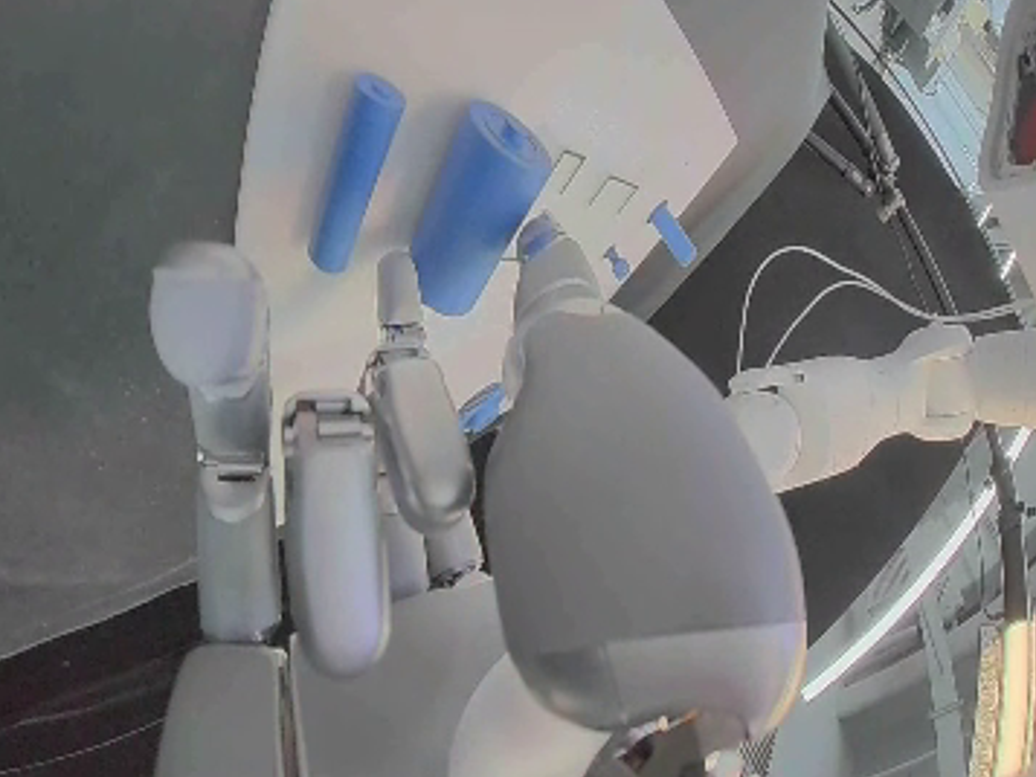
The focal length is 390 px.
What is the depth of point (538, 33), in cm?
11.2
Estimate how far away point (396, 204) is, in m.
0.132
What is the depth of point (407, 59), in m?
0.094
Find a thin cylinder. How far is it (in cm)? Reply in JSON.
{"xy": [355, 172], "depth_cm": 9.4}
